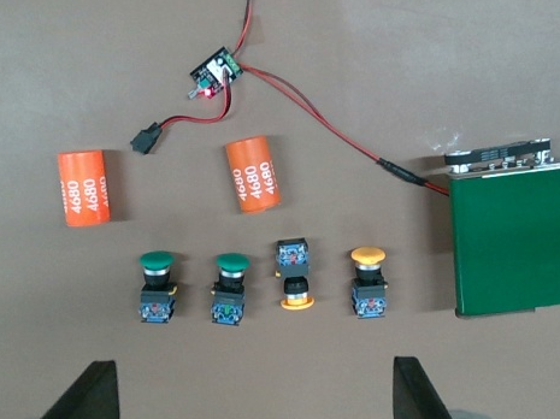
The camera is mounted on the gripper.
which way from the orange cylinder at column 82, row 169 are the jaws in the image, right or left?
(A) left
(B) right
B
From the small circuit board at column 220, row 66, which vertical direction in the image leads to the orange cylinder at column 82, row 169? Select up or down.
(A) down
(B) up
A
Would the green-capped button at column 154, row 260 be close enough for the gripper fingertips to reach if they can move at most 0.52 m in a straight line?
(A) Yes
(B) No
A
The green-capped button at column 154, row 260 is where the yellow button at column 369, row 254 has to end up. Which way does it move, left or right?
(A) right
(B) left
B
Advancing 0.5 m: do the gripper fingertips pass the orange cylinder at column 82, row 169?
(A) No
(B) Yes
B
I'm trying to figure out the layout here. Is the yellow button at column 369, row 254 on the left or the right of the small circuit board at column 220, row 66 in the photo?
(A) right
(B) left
A
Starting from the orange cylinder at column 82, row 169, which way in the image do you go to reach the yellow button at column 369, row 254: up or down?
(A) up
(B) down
B
